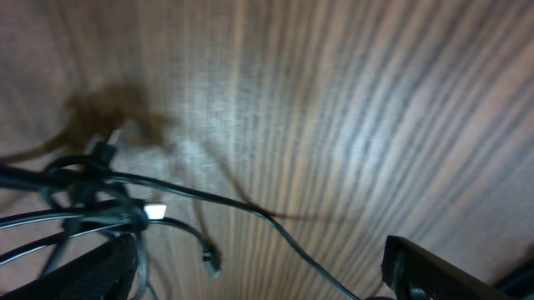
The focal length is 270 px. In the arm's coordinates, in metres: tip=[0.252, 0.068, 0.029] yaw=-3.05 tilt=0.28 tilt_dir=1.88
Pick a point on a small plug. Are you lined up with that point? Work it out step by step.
Small plug: at (212, 254)
Going straight down, the gripper lands at: (258, 167)
Gap right in the picture: about -0.030 m
Gap up in the picture: about -0.073 m
Picture right, in the arm's axes = (cos(yaw), sin(yaw)) = (cos(-3.05), sin(-3.05)) = (-0.996, -0.091)
Picture up, in the arm's axes = (-sin(yaw), cos(yaw)) = (0.091, -0.996)
Move = gap right * picture right + gap up * picture up = -0.030 * (-0.996, -0.091) + (-0.073) * (0.091, -0.996) = (0.023, 0.075) m
New position = tip + move = (0.252, 0.068) + (0.023, 0.075) = (0.275, 0.143) m
Distance to move = sqrt(0.023^2 + 0.075^2) = 0.078 m
Lined up (within 0.02 m)? 0.078 >= 0.02, so no
